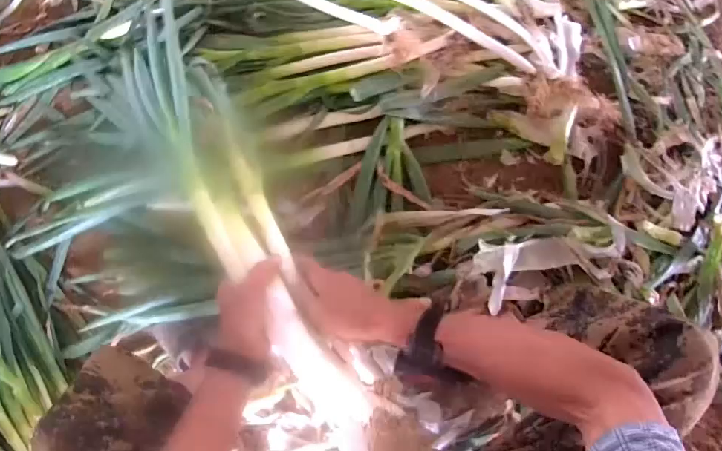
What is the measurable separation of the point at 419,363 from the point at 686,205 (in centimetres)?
68.9

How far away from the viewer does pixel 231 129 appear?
605 mm

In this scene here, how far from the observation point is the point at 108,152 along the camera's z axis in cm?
79.6

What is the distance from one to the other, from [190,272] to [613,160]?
2.763 ft

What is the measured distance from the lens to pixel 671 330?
1.262 ft

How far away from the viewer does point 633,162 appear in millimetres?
768

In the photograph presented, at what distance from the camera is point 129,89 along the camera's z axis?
0.663m

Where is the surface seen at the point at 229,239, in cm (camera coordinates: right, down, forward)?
(-15.6, 1.7, 52.7)

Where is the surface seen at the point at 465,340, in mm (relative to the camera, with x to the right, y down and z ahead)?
(97, 104, 402)

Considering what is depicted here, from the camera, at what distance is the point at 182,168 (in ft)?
1.959

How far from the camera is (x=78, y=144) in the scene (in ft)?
2.557

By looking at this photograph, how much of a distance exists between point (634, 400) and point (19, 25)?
1.268m

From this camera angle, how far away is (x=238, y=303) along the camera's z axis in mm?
468

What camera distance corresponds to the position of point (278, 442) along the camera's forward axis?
782 mm

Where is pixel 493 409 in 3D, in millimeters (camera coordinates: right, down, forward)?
(265, 348, 800)
